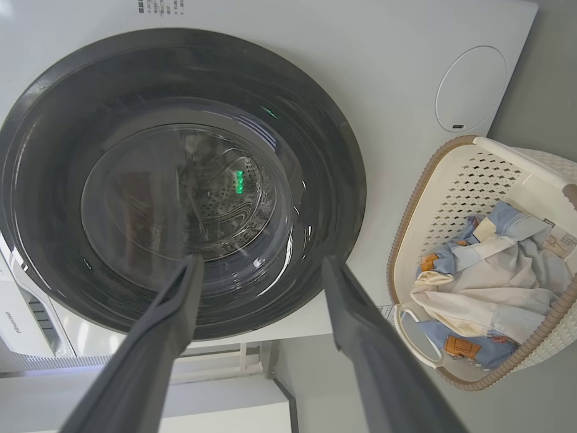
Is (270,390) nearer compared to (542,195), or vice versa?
(542,195)

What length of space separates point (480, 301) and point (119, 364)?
42.1 centimetres

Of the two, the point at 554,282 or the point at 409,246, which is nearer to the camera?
the point at 554,282

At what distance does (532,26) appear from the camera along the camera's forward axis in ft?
1.33

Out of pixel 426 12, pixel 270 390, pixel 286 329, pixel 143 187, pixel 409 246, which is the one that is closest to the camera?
pixel 426 12

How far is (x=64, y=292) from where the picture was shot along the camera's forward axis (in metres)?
0.40

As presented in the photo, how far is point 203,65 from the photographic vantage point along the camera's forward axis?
0.27 meters

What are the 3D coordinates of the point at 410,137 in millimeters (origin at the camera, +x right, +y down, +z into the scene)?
(164, -108, 429)

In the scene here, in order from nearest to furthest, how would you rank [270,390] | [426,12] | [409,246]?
[426,12], [409,246], [270,390]

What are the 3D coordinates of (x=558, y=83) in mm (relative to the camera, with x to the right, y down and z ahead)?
(326, -161, 387)

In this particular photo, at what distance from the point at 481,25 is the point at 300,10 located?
0.22m

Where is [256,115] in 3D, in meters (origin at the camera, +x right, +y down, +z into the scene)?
(-0.034, -0.109, 0.327)

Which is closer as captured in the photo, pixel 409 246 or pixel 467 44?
pixel 467 44

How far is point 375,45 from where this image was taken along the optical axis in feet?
1.15

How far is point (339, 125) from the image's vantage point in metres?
0.34

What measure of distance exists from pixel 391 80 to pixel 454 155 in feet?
0.41

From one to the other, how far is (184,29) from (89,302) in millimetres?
397

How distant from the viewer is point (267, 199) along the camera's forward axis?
17.89 inches

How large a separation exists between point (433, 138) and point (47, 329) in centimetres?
68.3

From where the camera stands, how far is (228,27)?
302 mm

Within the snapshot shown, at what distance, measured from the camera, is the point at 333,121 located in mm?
339

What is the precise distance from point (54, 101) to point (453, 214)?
518 millimetres

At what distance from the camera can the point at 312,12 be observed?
316mm
